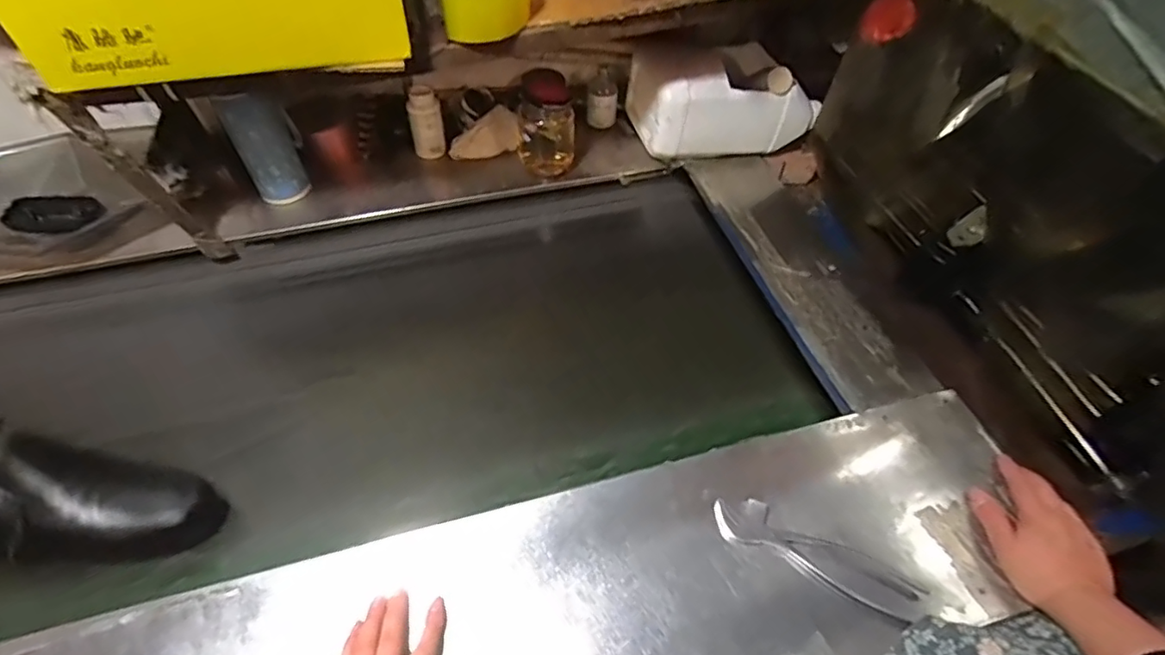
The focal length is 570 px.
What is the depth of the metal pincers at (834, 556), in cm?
54.5
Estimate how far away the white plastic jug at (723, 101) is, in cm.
91.9
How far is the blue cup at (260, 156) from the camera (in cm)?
78.9
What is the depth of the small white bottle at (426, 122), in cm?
89.1
